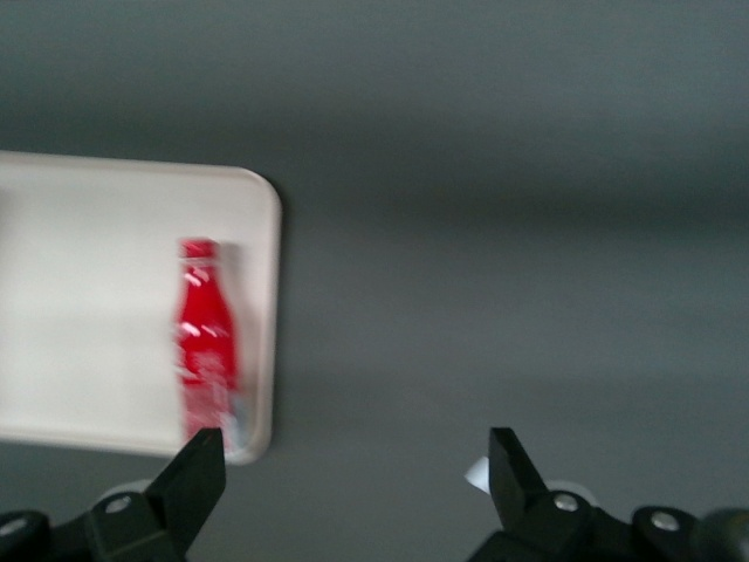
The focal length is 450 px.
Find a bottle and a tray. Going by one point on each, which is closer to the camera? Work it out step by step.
Bottle: at (206, 340), depth ~ 37.7 cm
Tray: at (91, 227), depth ~ 41.6 cm
Compare the depths: 37.7 < 41.6
Answer: bottle
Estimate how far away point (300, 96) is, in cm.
39.9
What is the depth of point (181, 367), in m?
0.38
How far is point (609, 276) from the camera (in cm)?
39.8
